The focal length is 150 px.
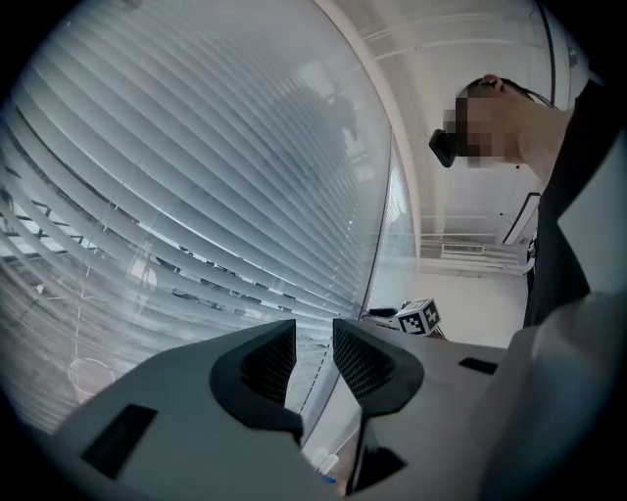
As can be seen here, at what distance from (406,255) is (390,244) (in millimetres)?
629

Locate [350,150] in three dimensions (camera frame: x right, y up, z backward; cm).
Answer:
(10.0, 27.2, -35.5)

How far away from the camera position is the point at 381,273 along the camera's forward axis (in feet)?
1.844

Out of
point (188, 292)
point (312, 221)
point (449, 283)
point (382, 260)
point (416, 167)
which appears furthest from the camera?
point (449, 283)

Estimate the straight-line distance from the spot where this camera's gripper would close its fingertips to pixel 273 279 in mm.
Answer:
120

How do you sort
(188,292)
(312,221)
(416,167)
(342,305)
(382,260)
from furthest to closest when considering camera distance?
1. (416,167)
2. (382,260)
3. (342,305)
4. (312,221)
5. (188,292)

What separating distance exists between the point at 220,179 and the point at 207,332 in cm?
18.1

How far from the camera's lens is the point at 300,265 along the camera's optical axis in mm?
247

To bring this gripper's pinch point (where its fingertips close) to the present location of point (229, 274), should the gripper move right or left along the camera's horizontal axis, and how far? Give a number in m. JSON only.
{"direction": "left", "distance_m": 0.108}

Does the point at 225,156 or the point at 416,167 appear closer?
the point at 225,156

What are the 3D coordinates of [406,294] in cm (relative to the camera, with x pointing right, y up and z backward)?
(96.4, -47.0, -136.3)

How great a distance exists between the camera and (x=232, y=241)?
0.163 m

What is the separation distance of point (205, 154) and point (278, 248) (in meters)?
0.153

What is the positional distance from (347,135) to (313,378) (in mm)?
633

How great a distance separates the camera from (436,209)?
2140mm

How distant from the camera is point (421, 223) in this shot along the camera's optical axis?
2.606m

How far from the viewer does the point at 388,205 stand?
0.596 m

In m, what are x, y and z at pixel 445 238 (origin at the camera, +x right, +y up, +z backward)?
(2.728, 0.226, -2.468)

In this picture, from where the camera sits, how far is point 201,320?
0.135 meters

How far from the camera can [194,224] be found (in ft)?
0.425

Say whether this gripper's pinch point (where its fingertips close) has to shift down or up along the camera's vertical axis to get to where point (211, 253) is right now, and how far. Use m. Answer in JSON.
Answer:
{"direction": "up", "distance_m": 0.048}

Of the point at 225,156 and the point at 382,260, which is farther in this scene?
the point at 382,260

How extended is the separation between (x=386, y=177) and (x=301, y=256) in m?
0.603

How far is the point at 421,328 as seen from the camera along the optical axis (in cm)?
24.9

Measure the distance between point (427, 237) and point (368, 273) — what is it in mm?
3281

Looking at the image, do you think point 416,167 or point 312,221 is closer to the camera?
point 312,221

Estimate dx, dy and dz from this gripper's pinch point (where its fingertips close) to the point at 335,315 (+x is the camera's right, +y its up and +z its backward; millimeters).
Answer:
(45, -107, -227)
